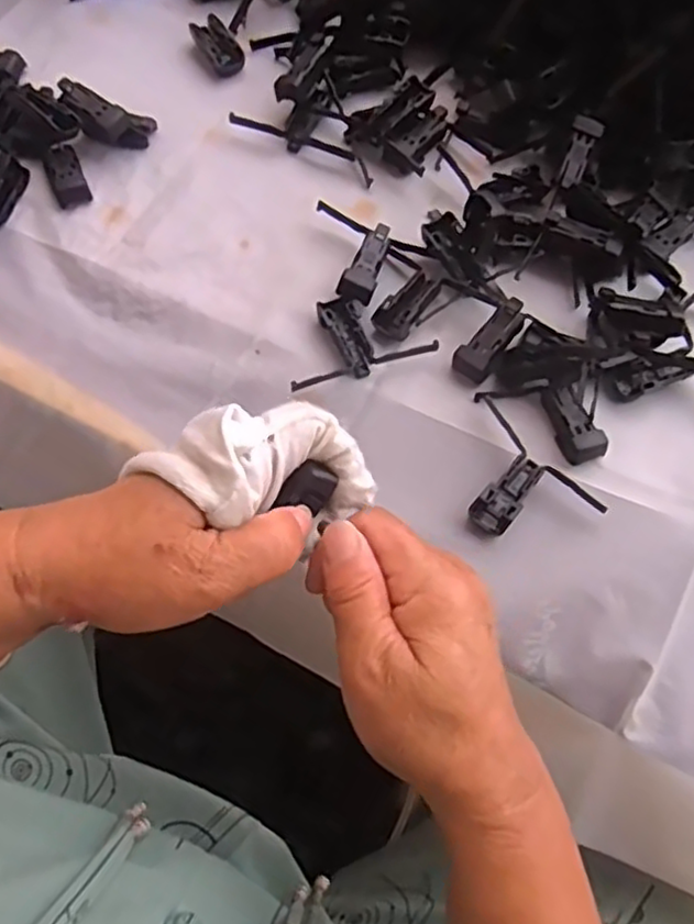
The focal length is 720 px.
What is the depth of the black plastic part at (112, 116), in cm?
45.2
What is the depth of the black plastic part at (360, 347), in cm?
40.4
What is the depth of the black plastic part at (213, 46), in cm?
49.3
